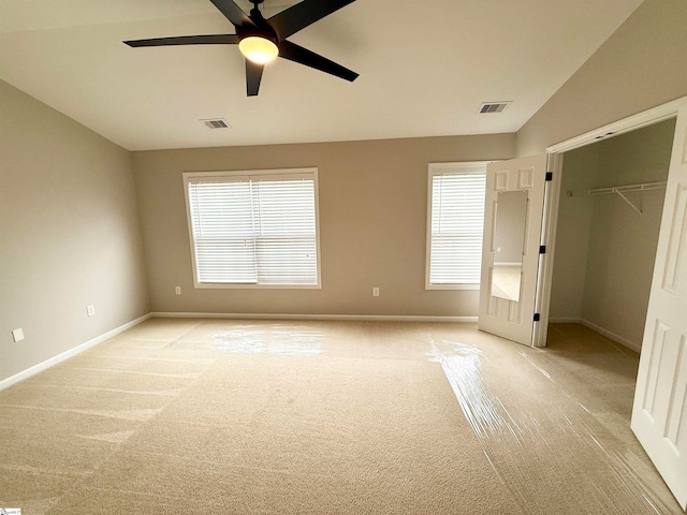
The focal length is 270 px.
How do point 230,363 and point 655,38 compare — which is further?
point 230,363

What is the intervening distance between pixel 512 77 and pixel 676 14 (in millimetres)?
1017

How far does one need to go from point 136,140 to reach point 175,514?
4052 mm

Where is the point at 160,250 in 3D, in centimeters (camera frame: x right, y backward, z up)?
(-275, -402, 11)

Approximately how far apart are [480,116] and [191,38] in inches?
112

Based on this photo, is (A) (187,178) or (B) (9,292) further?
(A) (187,178)

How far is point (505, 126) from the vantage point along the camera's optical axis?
3207mm

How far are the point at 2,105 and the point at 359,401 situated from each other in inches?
164

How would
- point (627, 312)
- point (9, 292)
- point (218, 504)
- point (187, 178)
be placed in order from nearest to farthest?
point (218, 504) < point (9, 292) < point (627, 312) < point (187, 178)

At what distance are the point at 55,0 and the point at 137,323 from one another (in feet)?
11.8

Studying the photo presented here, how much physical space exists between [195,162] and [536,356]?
16.0 feet

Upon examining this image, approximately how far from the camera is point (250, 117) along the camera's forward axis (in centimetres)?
305

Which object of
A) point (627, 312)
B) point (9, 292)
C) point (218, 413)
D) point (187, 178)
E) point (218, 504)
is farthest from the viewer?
point (187, 178)

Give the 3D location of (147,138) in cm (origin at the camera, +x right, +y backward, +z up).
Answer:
(-257, -351, 156)

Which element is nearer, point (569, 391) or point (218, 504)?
point (218, 504)

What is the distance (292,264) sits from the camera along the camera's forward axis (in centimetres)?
392

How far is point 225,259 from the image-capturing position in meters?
4.01

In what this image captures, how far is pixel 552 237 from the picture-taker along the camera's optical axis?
9.26 feet

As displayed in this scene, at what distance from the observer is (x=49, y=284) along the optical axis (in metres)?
2.85

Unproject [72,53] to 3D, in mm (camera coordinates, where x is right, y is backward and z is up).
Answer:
(-2252, -2217, 1699)

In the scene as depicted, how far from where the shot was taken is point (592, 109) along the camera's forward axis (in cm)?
219

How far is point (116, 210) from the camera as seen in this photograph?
11.8 feet

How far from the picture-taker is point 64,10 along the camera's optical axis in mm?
1878
